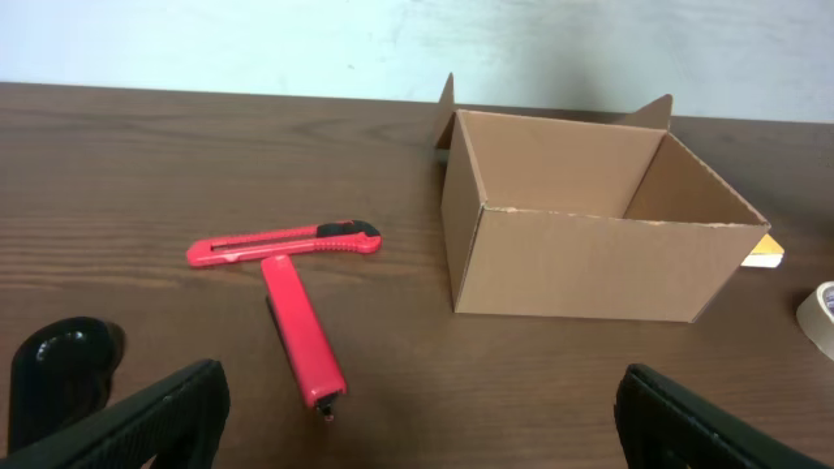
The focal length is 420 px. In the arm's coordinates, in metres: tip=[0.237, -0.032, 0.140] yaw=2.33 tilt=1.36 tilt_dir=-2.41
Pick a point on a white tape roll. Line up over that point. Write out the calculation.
White tape roll: pixel (815, 313)
Spot straight below the gripper: below the image
Error right in the image: about 0.320 m
Error up in the image: about 0.163 m
Image right, in the arm's axes = (cos(yaw), sin(yaw)) = (cos(2.33), sin(2.33)) = (-0.688, 0.725)
Image up, in the arm's axes = (-sin(yaw), cos(yaw)) = (-0.725, -0.688)
Move = error right * image right + error up * image up = 0.320 * (-0.688, 0.725) + 0.163 * (-0.725, -0.688) = (-0.338, 0.120) m
New position = tip + move = (0.237, -0.032) + (-0.338, 0.120) = (-0.101, 0.088) m
Length of the move = sqrt((-0.338)^2 + 0.120^2) = 0.359 m
Lined up already (within 0.02 m)? 0.359 >= 0.02, so no
